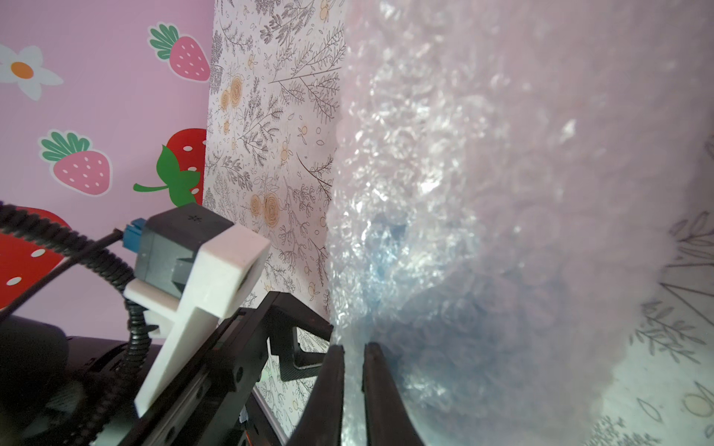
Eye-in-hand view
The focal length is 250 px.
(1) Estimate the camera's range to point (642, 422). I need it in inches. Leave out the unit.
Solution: 4.1
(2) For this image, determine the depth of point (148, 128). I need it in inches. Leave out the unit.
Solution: 17.9
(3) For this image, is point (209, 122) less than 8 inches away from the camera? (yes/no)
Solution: No.
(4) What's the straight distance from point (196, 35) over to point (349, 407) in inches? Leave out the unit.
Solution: 23.9
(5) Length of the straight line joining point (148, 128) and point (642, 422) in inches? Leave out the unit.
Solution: 25.5
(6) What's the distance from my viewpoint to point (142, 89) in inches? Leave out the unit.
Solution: 17.1
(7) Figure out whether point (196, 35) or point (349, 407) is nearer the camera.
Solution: point (349, 407)
